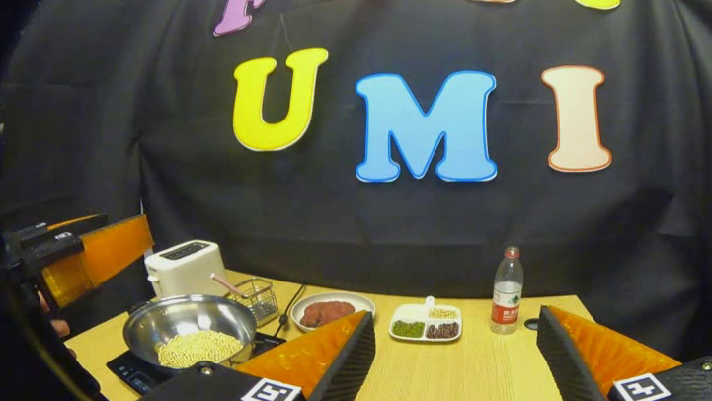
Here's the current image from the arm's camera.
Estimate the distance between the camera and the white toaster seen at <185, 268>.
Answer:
About 69.0cm.
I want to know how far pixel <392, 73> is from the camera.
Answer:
I'd estimate 74.5cm.
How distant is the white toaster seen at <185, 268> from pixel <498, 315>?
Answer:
72.7cm
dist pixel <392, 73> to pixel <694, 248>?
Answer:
That's roughly 94.9cm.
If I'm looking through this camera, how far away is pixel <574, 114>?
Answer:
Maybe 59.2cm.
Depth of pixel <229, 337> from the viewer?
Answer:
Estimated at 51.2cm.
